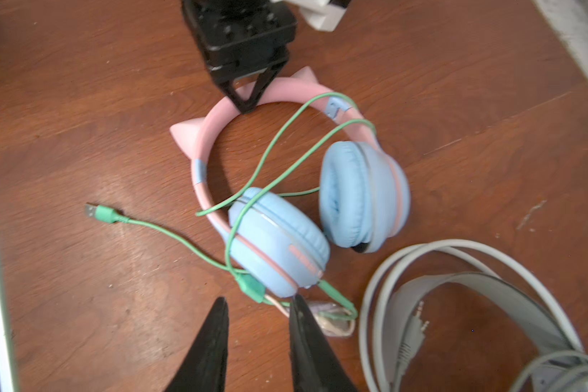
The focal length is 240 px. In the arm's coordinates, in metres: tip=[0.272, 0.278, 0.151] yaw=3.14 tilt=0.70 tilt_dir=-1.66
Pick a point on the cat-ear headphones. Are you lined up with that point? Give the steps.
Cat-ear headphones: pixel (278, 236)
Spot straight below the gripper: (248, 273)
Error right in the image ≈ 0.021 m
Error up in the image ≈ 0.024 m
Image right, in the arm's axes = (cos(yaw), sin(yaw)) = (cos(3.14), sin(3.14)) = (-1.000, 0.002)
Image up, in the arm's axes = (-sin(yaw), cos(yaw)) = (-0.002, -1.000)
Move = error right × image right + error up × image up = 0.021 × (-1.000, 0.002) + 0.024 × (-0.002, -1.000) = (-0.021, -0.024) m
Target = tip + move = (0.272, 0.278) + (-0.021, -0.024) = (0.251, 0.254) m
Distance to move = √((-0.021)² + (-0.024)²) = 0.032 m
Lined up (within 0.02 m)? 0.032 ≥ 0.02, so no
